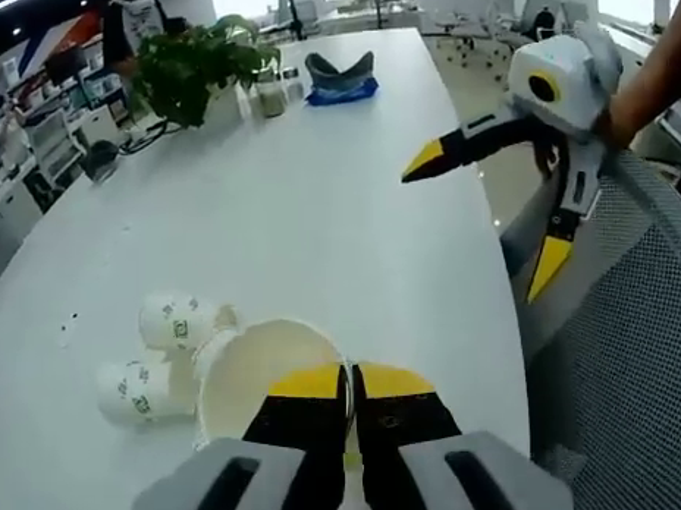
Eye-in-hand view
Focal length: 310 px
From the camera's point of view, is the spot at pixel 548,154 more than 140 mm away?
yes

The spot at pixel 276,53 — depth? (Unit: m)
Roughly 0.651 m from the viewpoint.

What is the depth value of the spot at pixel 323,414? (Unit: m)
About 0.081 m from the camera.

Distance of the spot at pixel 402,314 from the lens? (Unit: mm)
I'd say 299 mm.

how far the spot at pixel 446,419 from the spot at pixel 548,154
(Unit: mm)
262 mm

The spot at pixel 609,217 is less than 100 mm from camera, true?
no

